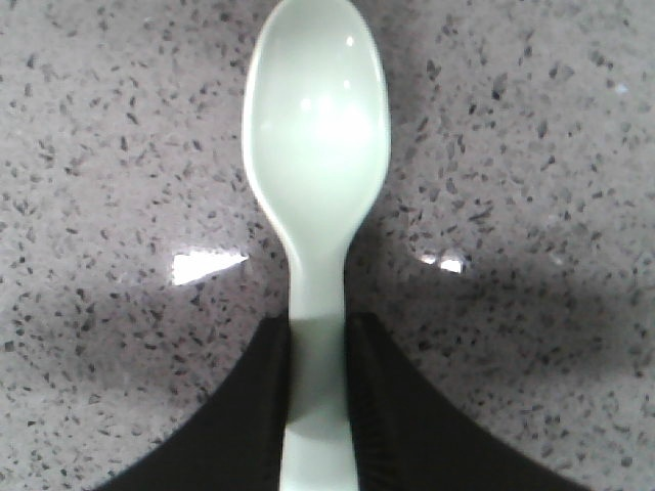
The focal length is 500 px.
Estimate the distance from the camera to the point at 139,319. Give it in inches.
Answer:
5.1 inches
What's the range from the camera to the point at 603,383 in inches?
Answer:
5.1 inches
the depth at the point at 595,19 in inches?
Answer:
4.6 inches
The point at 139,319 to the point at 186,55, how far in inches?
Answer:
2.6 inches
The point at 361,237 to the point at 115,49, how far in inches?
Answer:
2.9 inches
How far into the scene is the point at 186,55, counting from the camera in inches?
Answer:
4.8 inches
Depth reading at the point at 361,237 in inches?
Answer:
4.9 inches
